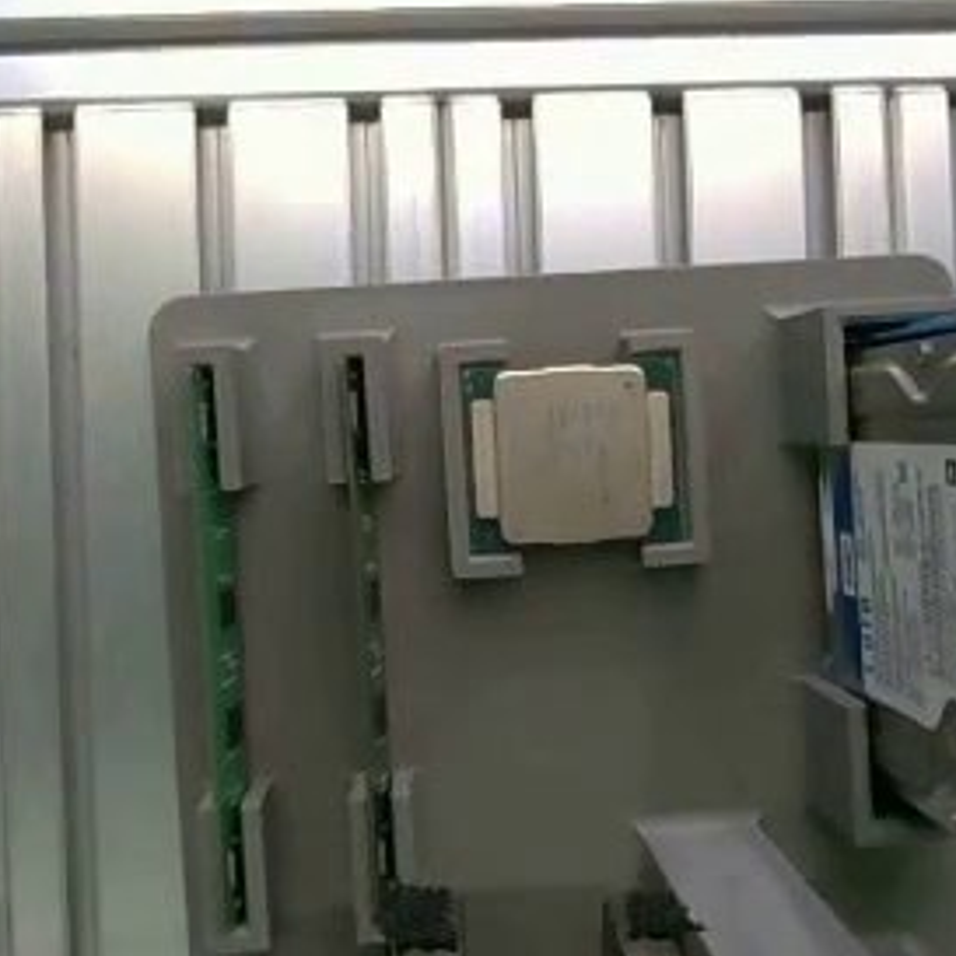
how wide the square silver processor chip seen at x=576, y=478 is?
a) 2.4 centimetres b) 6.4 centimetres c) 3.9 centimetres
c
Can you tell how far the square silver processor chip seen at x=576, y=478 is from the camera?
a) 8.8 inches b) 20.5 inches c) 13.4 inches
c
